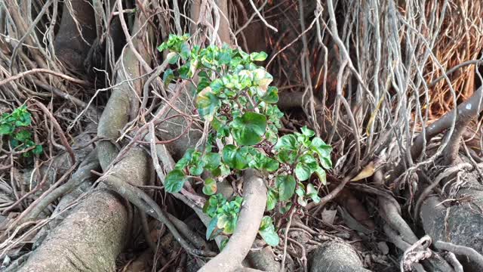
length the small green seedling at column 241, row 135 please
Answer: 43.8 cm
Give me the width of the green leaf at column 249, row 128, please.
Answer: 6.9 cm
Could you work out the distance between the small green seedling at column 241, row 135 and the green leaf at column 249, row 128?
Answer: 1.8 cm
need width of the small green seedling at column 241, row 135
Answer: 25.9 cm
Depth to the green leaf at column 249, row 128, please.
Answer: 106.9 cm
